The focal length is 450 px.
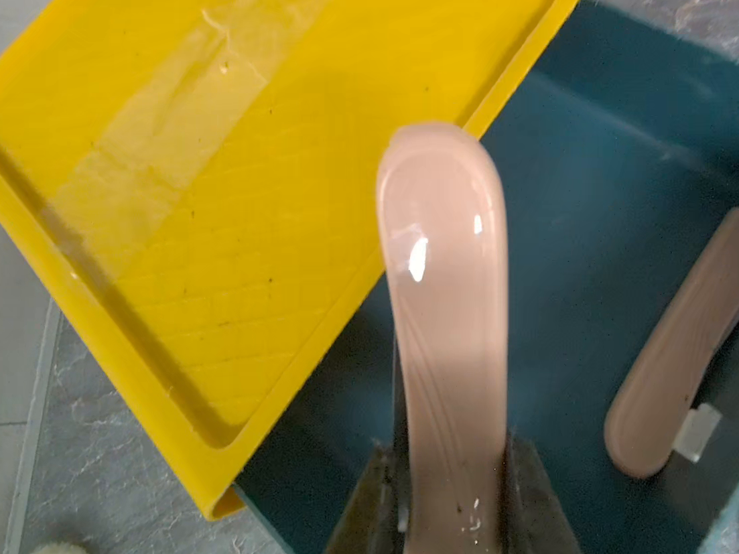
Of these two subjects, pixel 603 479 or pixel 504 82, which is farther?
pixel 603 479

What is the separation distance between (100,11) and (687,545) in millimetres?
269

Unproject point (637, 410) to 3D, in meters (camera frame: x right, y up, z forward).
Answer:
(0.093, -0.044, 0.148)

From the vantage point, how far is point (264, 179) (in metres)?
0.153

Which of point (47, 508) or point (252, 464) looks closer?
point (252, 464)

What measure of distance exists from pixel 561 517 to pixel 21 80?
0.251 metres

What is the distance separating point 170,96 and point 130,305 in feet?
0.237

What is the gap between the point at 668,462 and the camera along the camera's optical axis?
14.0 cm

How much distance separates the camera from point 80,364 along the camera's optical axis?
47.7 cm

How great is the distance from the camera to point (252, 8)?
0.172 metres

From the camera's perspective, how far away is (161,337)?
6.14 inches

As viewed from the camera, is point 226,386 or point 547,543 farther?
point 226,386

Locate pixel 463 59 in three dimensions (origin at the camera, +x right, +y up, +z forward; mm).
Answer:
(30, 64, 133)

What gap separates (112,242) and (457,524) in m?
0.144

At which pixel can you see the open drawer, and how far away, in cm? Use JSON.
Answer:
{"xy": [612, 149], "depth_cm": 17.4}

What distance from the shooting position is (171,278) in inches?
6.27

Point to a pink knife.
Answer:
[446,289]

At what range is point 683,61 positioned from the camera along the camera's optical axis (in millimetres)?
124

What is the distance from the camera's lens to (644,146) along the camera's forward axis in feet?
0.552
